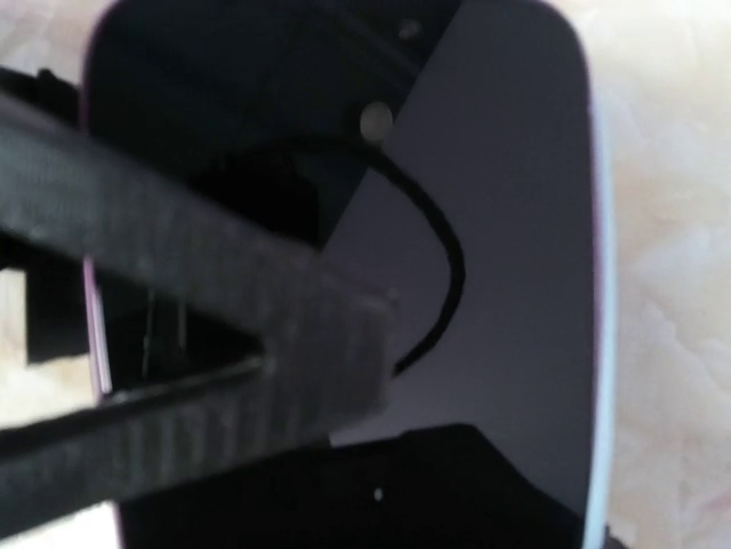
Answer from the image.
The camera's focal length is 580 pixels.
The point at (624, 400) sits 13.7 cm from the camera.
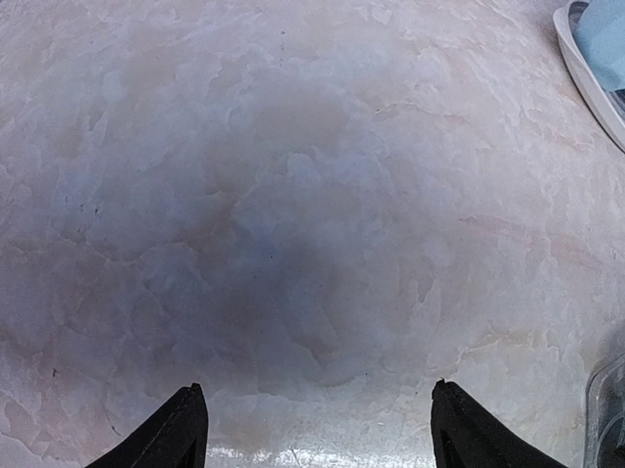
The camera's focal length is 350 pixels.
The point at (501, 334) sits 16.7 cm from the camera.
